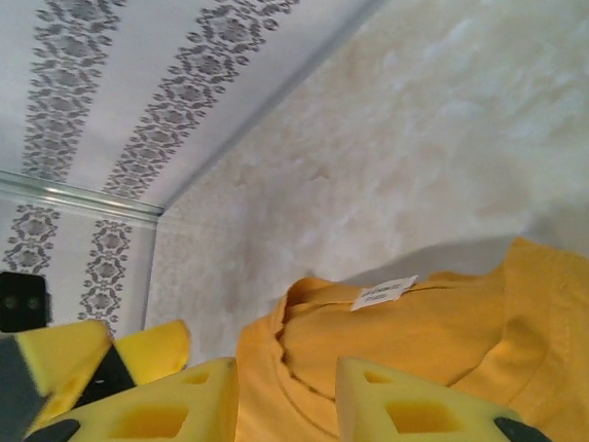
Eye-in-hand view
Pixel (194, 129) is how far from the camera?
1) 5628 mm
2) 1214 mm
3) 2614 mm
4) 564 mm
Answer: 4
how far away is pixel (408, 354) from the camera in this shot
1) 99 mm
2) 186 mm
3) 53 mm
Answer: 2
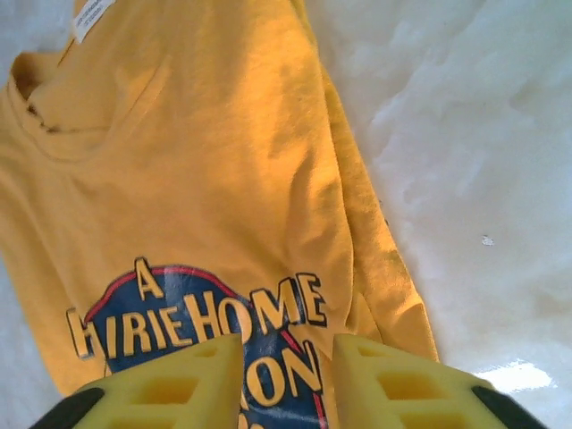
Pixel (497, 63) is how far from the camera?
1) 138 mm
2) 17 mm
3) 34 mm
4) 69 mm
Answer: 1
how far away is pixel (177, 268) from the camera in this shot
1) 299 mm
2) 179 mm
Answer: 2
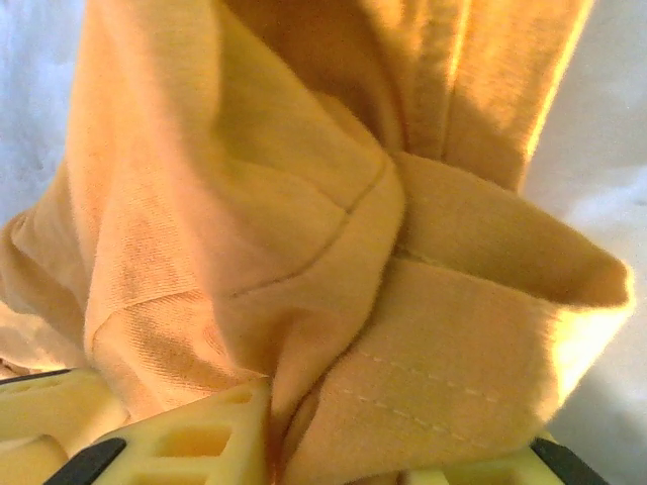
Pixel (382, 138) is how far from the camera?
1) 89 mm
2) 19 mm
3) 41 mm
4) 193 mm
Answer: 1
how far away is pixel (91, 414) from the camera in this shot
1) 406 mm
2) 287 mm
3) 203 mm
4) 143 mm
Answer: 4
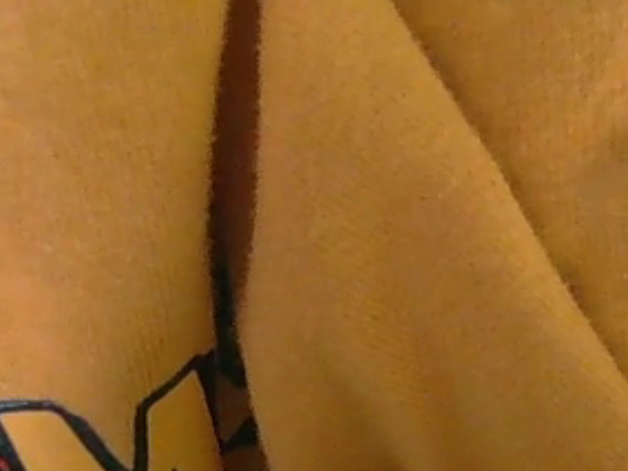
Pixel (63, 454) is how far from the camera?
1) 919 mm
2) 420 mm
3) 88 mm
4) 192 mm
Answer: 3
how far away is pixel (244, 151) from the camera in this shot
1) 22 mm
2) 54 mm
3) 85 mm
4) 35 mm
Answer: 3
